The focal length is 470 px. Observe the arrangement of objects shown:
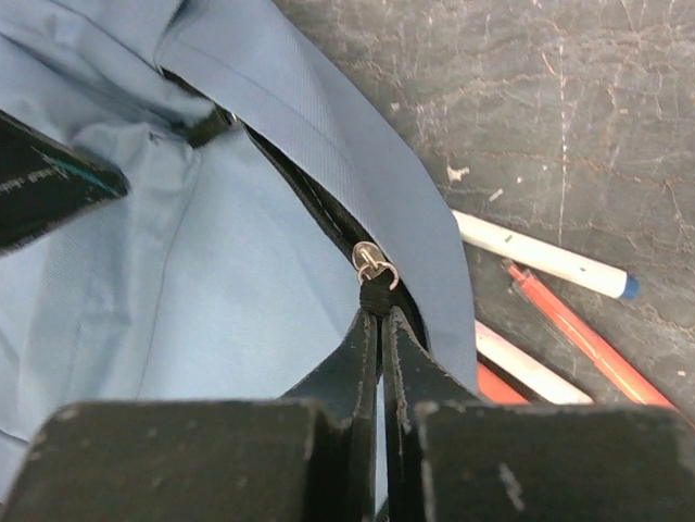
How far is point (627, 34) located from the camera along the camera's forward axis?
19.6 cm

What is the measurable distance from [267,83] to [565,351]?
18.6 centimetres

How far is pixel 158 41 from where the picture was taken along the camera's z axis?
229 mm

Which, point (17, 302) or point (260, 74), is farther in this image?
point (17, 302)

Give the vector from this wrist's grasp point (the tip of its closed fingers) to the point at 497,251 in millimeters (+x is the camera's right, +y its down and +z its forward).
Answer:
(63, -22, 76)

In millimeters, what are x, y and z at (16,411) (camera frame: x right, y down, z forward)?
(-209, 96, 314)

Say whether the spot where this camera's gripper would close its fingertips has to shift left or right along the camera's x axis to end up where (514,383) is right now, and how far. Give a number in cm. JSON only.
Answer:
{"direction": "right", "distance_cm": 7.4}

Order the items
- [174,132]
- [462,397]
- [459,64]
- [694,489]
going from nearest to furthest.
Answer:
1. [694,489]
2. [462,397]
3. [459,64]
4. [174,132]

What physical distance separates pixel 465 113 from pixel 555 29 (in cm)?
5.4

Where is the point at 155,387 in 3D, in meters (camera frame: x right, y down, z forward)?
(-0.112, 0.074, 0.284)

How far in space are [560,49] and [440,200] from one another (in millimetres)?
88

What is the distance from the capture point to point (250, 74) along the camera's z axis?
19.7 centimetres

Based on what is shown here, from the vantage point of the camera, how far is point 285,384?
259mm

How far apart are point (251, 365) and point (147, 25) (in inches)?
7.03

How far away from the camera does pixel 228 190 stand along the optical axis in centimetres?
25.1

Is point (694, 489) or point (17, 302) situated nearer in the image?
point (694, 489)

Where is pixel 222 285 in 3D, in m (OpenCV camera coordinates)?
(-0.067, 0.013, 0.259)

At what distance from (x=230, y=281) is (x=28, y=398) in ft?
0.475

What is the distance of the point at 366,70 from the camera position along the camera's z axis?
0.240 meters

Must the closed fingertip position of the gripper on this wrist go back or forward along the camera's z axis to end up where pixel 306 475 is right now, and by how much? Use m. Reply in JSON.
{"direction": "back", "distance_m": 0.116}

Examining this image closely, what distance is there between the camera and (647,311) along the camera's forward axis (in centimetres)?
20.9

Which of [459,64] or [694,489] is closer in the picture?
[694,489]

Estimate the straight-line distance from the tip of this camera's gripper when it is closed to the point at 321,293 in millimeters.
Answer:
95

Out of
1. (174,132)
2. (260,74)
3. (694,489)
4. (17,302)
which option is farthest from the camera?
(17,302)

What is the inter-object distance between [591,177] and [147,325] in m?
0.249

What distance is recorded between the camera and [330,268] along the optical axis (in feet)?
0.777

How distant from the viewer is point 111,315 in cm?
27.7
